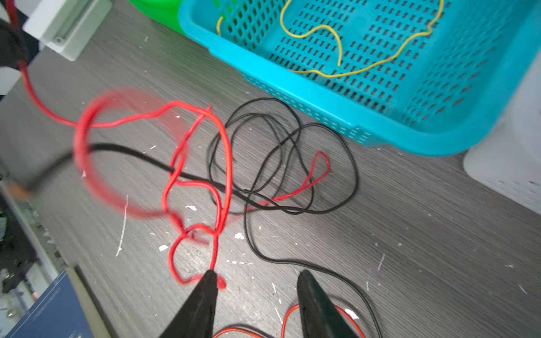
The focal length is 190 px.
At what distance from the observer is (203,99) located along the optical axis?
0.924ft

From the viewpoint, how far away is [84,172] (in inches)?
11.99

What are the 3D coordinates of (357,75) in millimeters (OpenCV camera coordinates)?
(118, -108, 230)

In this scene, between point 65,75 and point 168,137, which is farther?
point 65,75

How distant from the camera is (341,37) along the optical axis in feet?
0.814

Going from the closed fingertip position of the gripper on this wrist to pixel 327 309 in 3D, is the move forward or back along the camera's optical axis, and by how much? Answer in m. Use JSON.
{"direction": "back", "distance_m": 0.027}

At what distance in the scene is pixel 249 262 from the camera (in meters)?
0.217

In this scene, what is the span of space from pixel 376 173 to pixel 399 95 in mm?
87

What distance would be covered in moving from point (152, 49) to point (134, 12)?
10.8 centimetres

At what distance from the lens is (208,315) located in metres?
0.081

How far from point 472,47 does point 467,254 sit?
0.168m

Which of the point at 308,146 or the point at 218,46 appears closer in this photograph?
the point at 218,46

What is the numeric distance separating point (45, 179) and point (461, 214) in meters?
0.578

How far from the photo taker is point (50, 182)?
0.318m

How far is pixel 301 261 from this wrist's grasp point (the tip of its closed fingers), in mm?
125

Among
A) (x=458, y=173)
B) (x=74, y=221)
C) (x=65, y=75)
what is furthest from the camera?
(x=65, y=75)

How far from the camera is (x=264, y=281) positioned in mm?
209

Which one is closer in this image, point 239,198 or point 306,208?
point 306,208

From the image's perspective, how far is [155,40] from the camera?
0.333 metres

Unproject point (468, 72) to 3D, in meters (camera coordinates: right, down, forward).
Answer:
(0.148, -0.065, 0.134)

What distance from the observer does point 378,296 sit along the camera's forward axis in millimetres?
183

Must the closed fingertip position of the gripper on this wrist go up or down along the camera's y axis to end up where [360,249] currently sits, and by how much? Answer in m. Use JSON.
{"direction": "down", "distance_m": 0.025}

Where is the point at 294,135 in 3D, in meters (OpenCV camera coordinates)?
(0.043, -0.041, 0.239)

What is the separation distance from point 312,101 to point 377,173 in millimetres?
129

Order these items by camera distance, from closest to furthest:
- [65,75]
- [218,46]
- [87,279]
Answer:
[218,46] < [87,279] < [65,75]

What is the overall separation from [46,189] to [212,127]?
307mm

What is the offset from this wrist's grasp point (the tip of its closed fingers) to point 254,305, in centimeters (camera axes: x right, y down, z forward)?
(-0.7, 8.6, 11.1)
